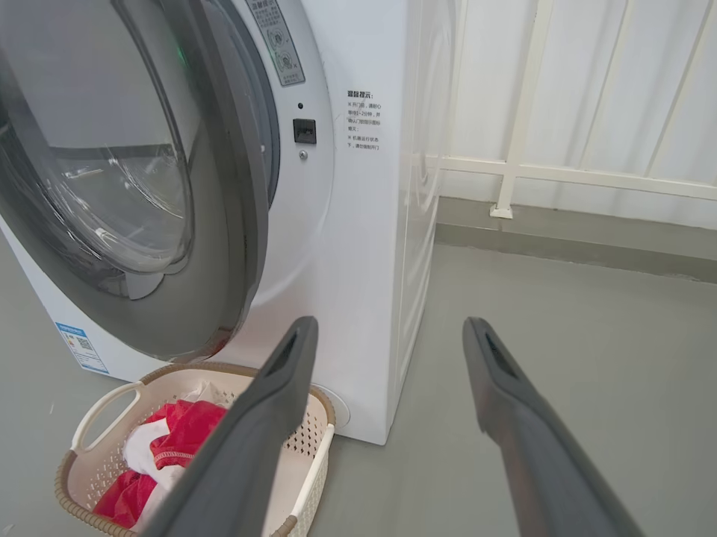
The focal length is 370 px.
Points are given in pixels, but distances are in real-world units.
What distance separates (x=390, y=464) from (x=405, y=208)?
41.0cm

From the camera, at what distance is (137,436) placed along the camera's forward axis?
0.479 meters

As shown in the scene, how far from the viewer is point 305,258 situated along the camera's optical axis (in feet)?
1.421

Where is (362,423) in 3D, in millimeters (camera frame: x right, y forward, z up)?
(4, 548, -240)

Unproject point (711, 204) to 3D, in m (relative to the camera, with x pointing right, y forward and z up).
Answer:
(1.151, 1.124, 0.213)

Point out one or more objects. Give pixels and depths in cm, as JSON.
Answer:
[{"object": "washing machine", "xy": [364, 246], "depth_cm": 39.5}]

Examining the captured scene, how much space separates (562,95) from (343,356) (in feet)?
3.726

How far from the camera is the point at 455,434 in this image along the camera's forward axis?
0.600 meters

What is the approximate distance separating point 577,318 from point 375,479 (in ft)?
2.157

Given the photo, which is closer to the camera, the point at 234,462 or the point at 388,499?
the point at 234,462

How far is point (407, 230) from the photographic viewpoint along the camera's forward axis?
42.4 centimetres

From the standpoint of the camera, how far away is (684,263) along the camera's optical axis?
39.86 inches

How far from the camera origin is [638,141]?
3.664 feet

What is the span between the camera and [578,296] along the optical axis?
37.89 inches

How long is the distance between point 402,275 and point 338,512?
0.355 m

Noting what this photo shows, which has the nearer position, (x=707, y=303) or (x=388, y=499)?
(x=388, y=499)

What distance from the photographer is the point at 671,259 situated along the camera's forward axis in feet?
3.355

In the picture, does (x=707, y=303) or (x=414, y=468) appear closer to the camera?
(x=414, y=468)
